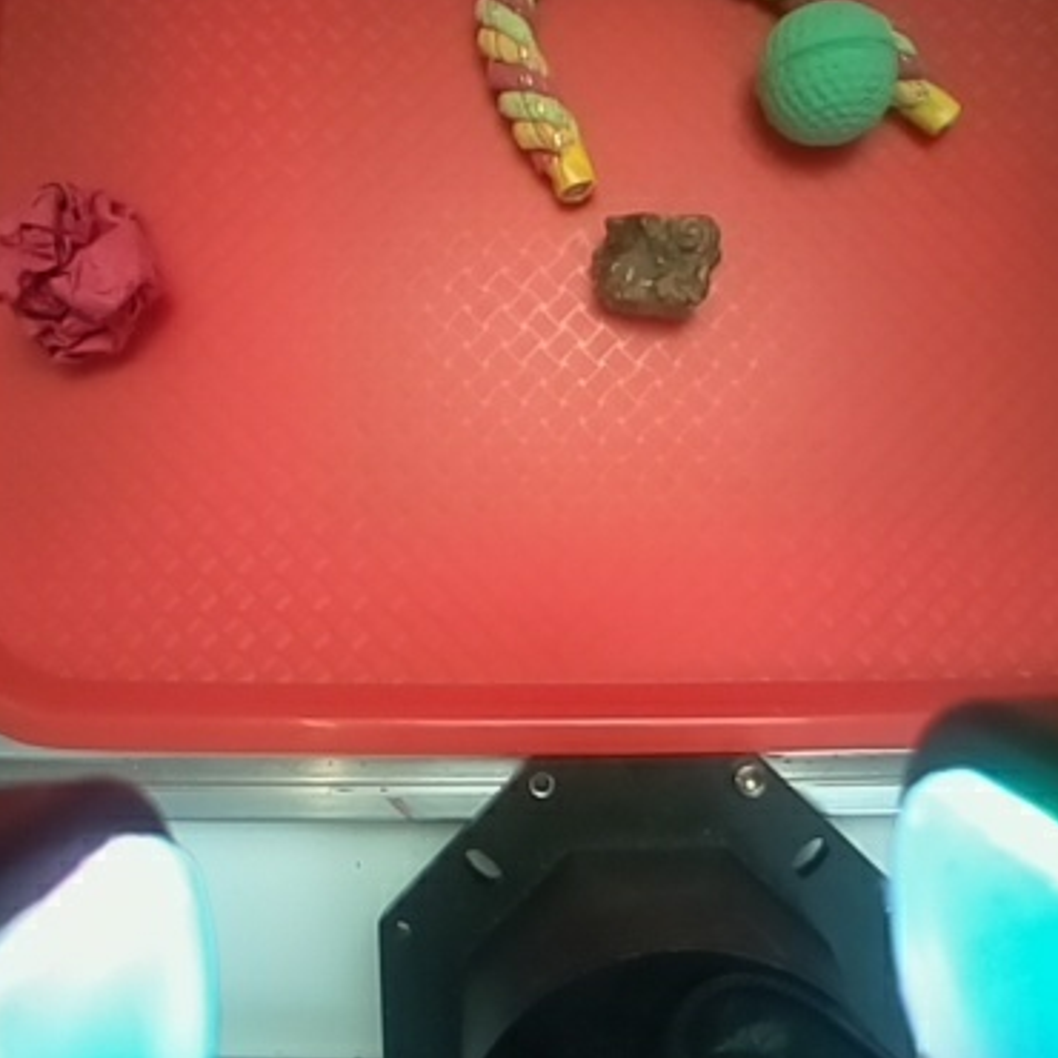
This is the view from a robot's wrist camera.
Seen from the camera, does reaching the green ball from its right put the hand between the ruffled red fabric wad and the green ball? -> no
Horizontally speaking, is the green ball between the ruffled red fabric wad and the right edge of the image? -> yes
In pixel coordinates where y counts downward from the top row, which of the ruffled red fabric wad or the green ball has the smaller y value? -> the green ball
